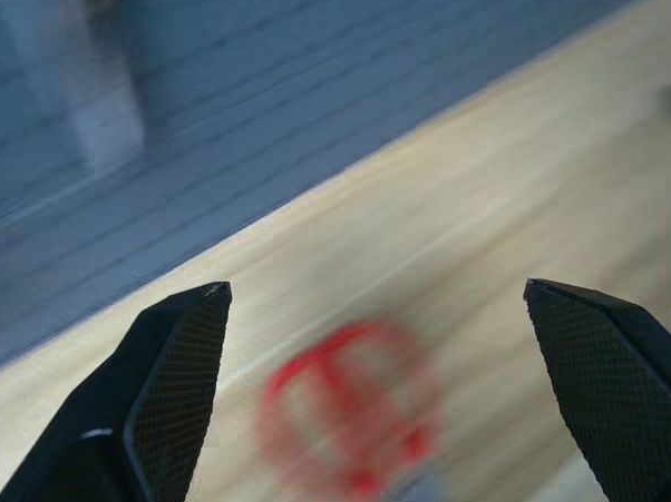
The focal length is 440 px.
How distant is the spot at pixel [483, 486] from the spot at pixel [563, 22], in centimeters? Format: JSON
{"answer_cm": 35.6}
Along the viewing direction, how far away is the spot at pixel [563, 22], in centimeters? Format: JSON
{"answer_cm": 35.5}
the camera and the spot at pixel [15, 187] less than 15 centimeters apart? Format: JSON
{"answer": false}
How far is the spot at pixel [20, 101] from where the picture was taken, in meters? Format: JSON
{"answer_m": 0.197}
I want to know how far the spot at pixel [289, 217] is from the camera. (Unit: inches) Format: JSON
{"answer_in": 12.8}
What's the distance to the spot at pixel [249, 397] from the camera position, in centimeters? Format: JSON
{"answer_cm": 25.3}
